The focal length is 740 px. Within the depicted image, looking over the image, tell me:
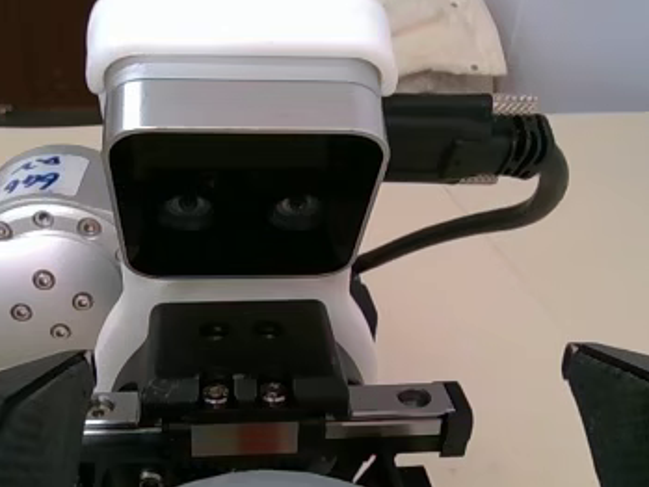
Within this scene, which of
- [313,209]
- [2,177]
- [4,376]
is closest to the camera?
[4,376]

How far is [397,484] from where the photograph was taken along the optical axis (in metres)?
0.142

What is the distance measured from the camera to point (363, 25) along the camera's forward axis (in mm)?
118

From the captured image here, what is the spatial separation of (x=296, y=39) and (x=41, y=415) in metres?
0.065

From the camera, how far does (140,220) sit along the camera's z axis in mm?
125

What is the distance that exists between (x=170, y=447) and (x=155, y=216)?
4.1 centimetres

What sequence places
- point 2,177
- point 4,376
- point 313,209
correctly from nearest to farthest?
point 4,376 → point 313,209 → point 2,177

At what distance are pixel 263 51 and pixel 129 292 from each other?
0.062 meters

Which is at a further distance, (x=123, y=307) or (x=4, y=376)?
(x=123, y=307)

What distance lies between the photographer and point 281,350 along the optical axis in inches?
5.38

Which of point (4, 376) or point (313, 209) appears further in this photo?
point (313, 209)

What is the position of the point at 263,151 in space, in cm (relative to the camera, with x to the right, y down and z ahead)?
(-0.9, -1.4, 11.2)

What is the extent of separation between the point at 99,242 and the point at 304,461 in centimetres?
9.4

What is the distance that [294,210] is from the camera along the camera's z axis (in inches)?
5.04

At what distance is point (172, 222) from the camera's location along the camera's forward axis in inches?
4.98

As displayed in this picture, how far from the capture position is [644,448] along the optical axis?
8.4cm

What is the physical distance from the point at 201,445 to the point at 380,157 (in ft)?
0.192

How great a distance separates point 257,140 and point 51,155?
4.99 inches

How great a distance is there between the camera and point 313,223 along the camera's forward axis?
0.132 m

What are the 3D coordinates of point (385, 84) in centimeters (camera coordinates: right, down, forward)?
(1.0, -2.6, 12.3)

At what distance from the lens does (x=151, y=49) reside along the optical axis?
10.9cm

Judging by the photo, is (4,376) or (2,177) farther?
(2,177)

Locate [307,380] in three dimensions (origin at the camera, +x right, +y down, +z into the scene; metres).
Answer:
(-0.003, 0.024, 0.131)
